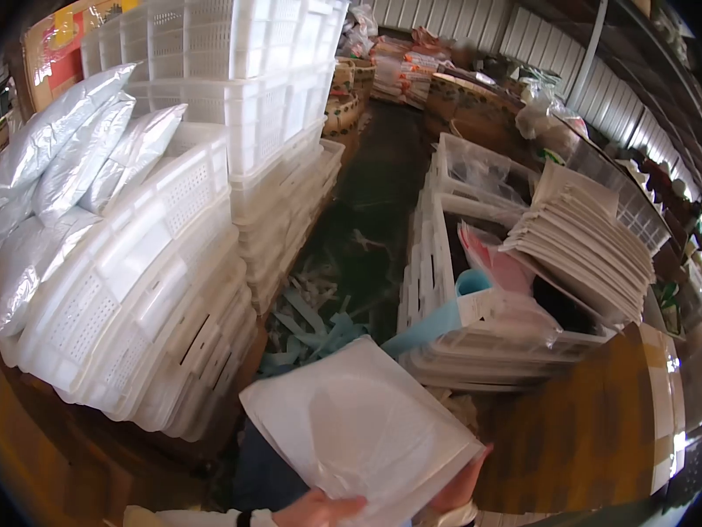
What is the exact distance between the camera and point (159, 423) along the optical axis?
31.3 cm

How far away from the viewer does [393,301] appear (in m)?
1.070

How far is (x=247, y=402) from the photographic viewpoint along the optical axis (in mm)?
355

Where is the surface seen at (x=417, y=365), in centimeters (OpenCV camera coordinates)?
(15.2, 23.1, 57.3)

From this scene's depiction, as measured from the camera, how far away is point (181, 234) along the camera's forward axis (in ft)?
1.028

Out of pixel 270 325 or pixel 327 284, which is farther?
pixel 327 284

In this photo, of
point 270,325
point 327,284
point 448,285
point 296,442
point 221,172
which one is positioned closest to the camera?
point 296,442

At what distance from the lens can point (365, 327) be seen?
95.3 cm

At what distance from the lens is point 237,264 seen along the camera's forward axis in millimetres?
524

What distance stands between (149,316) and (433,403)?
0.409 m

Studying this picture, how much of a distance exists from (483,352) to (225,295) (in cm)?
54.3

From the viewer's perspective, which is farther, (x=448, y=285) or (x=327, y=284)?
(x=327, y=284)

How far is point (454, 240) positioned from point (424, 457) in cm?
47.4

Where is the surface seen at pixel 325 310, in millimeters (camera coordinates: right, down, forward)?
(-96, 175, 994)

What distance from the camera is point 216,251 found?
1.350 ft

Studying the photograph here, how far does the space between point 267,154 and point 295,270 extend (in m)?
0.699

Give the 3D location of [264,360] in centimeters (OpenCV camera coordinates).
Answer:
(-28.6, 31.8, 81.4)

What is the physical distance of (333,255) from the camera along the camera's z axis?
121.4 centimetres

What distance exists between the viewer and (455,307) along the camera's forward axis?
0.421 m

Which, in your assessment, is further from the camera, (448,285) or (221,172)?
(448,285)

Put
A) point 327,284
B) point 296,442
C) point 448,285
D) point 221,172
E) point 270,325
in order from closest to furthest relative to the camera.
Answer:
1. point 296,442
2. point 221,172
3. point 448,285
4. point 270,325
5. point 327,284

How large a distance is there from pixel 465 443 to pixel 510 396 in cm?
44.6

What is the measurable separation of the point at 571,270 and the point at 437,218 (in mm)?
336
